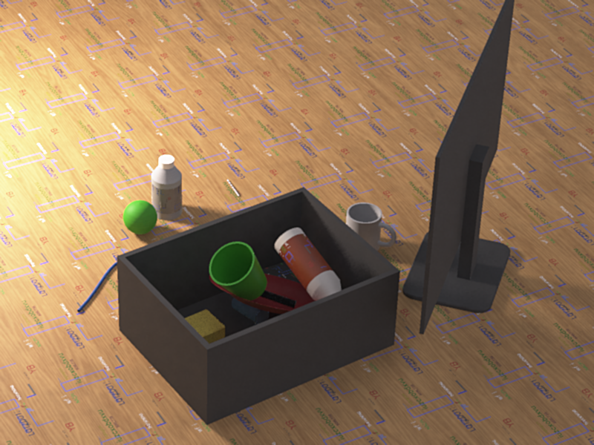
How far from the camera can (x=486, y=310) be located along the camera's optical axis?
3505 mm

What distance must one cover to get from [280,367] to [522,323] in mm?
497

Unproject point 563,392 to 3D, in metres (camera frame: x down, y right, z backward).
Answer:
(0.301, 0.470, -3.336)

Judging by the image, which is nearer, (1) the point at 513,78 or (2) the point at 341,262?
(2) the point at 341,262

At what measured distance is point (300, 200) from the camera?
3.52m

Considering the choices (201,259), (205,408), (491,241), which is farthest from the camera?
(491,241)

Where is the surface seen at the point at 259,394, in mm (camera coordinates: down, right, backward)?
(299, -65, -3278)

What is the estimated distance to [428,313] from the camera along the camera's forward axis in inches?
130.81

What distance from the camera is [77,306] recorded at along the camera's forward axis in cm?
348.5

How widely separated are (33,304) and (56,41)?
0.94m

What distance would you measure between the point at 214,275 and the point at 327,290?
209mm

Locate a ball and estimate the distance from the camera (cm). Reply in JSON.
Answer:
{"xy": [139, 216], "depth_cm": 362.4}

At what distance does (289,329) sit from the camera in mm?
3233

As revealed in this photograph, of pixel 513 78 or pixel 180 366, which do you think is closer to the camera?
pixel 180 366

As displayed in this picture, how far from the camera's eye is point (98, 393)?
3.29 metres

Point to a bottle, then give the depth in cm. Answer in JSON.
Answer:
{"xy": [307, 264], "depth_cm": 336.9}

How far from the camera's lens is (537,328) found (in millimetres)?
3475

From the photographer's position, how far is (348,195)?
379.5cm

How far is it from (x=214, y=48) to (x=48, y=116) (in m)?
0.45
